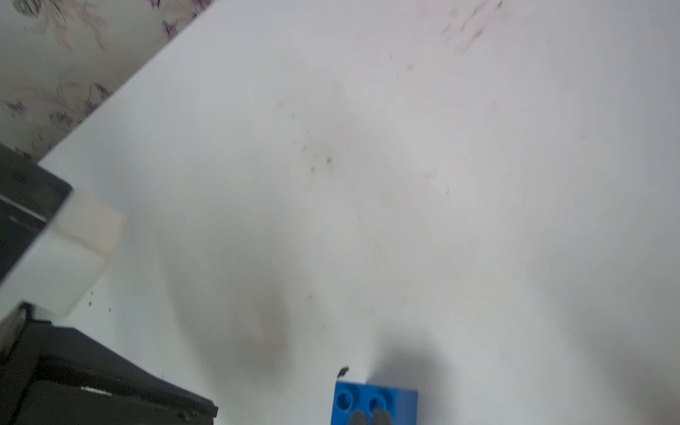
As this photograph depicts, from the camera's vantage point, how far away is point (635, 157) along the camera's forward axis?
7.73 inches

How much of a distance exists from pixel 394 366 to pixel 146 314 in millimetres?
209

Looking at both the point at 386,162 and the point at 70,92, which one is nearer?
the point at 386,162

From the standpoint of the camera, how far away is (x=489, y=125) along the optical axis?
0.792 feet

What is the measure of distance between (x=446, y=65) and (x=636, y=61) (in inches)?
4.60

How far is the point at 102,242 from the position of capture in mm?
135

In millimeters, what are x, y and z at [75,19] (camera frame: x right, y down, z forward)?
(-309, -211, 464)

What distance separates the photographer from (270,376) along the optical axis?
0.24 meters

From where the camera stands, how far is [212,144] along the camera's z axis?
14.00 inches

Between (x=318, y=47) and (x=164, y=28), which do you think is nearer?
(x=318, y=47)

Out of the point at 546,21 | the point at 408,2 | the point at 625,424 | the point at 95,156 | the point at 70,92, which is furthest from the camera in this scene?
the point at 70,92

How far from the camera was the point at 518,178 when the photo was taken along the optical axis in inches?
8.63

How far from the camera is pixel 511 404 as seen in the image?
17.7 cm

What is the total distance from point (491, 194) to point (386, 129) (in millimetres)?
91

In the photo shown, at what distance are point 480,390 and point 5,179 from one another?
208 millimetres

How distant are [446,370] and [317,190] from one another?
5.76 inches

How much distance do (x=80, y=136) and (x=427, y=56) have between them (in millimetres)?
424

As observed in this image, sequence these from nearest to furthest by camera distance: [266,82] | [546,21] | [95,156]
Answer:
[546,21] → [266,82] → [95,156]

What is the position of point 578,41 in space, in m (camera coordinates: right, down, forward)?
(0.157, -0.104, 0.238)

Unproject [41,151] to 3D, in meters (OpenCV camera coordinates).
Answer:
(-0.404, -0.077, 0.537)

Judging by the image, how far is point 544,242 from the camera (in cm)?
19.9

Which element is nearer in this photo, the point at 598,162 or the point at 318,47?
the point at 598,162

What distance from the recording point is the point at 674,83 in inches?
7.98
